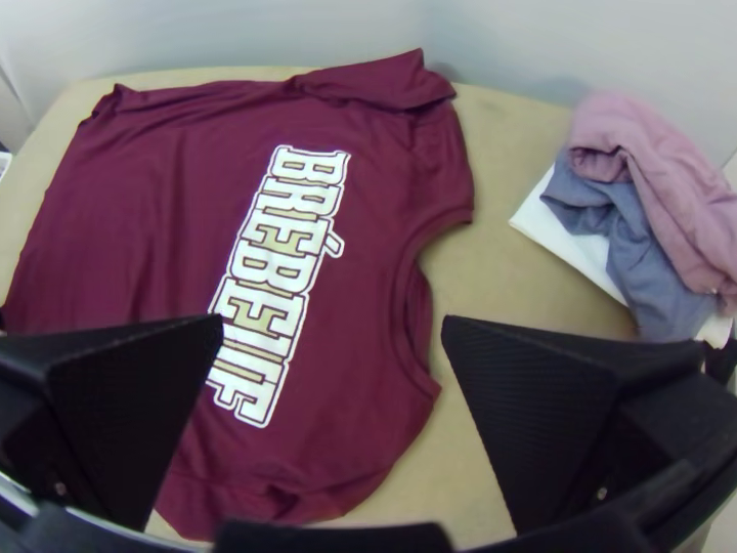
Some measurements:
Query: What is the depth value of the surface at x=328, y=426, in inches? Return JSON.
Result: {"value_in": 10.3}
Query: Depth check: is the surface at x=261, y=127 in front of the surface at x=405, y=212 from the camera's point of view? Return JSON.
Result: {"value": false}
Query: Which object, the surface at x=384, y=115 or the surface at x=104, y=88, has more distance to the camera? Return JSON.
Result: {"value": "surface at x=104, y=88"}
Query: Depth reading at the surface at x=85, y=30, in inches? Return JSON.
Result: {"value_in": 15.0}
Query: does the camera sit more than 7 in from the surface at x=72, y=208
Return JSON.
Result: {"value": true}
